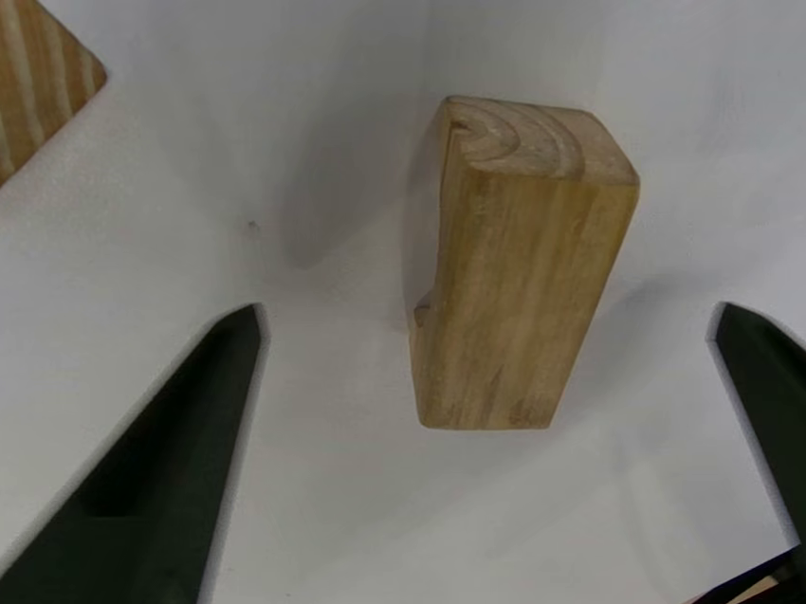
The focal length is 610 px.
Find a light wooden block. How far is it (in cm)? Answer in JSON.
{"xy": [539, 176], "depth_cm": 9.3}
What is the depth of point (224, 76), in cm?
10.7
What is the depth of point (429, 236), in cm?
13.3
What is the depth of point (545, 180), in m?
0.094
